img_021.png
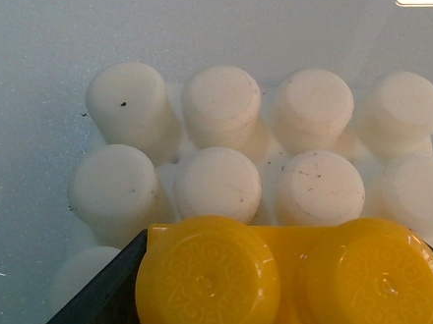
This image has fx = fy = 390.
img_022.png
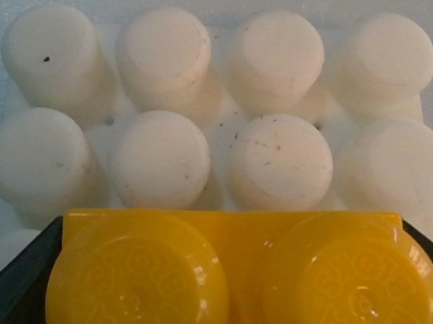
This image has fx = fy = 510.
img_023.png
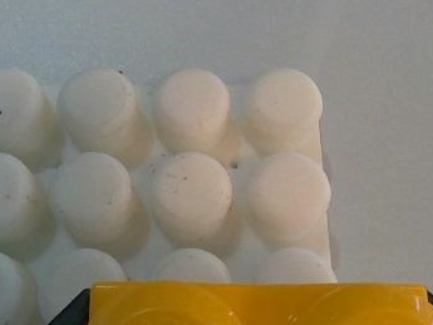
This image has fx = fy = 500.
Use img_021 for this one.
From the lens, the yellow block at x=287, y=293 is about 3 in away.
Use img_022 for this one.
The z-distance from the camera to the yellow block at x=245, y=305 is 3 in.
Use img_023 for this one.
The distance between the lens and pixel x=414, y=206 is 7 in.
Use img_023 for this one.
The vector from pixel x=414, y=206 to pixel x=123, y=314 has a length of 6 in.
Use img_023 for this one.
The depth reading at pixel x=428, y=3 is 9 in.
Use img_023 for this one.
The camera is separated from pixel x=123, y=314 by 3 in.
